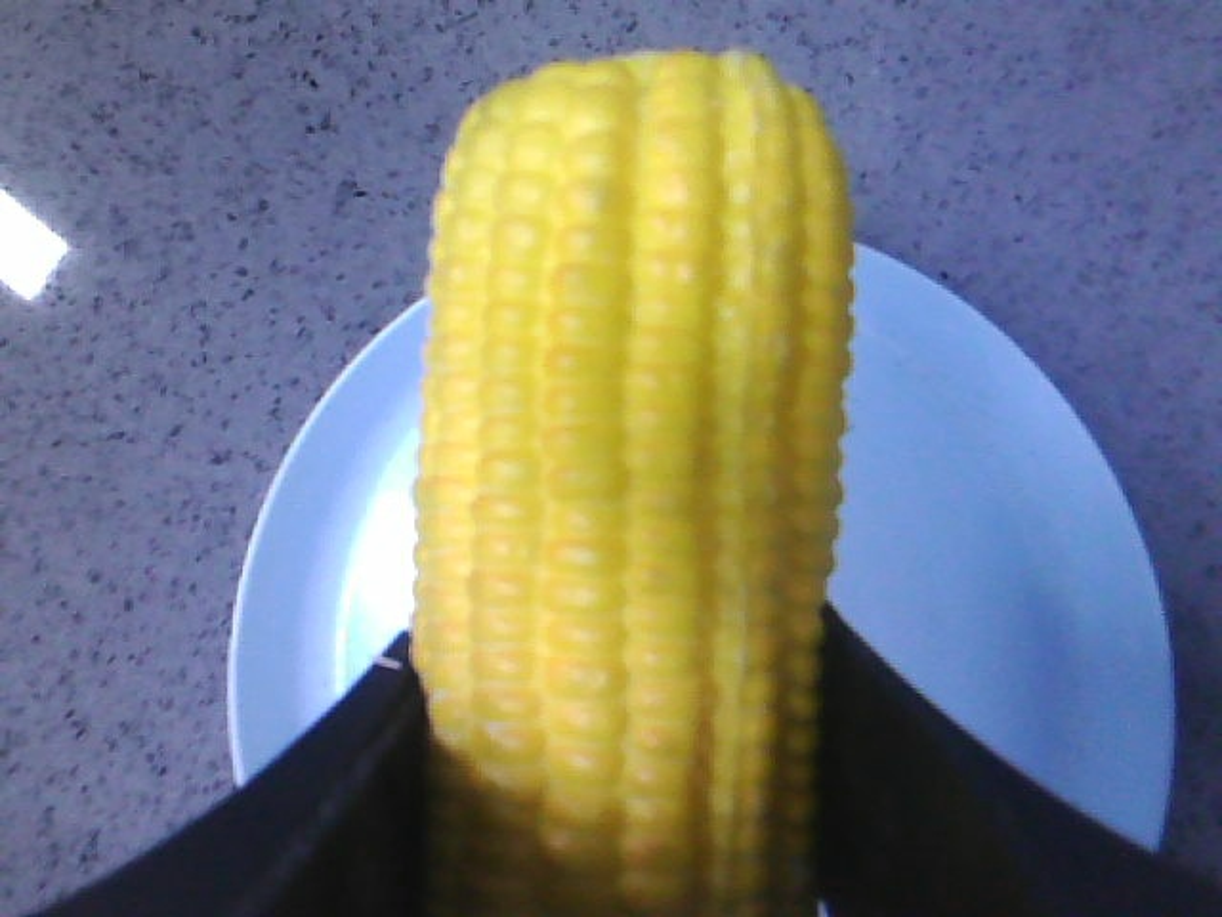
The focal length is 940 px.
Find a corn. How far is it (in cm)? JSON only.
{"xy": [642, 253], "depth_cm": 8.6}
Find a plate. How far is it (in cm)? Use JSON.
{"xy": [995, 572], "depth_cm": 19.6}
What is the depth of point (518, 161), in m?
0.09
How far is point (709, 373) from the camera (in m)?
0.09
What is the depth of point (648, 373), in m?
0.09
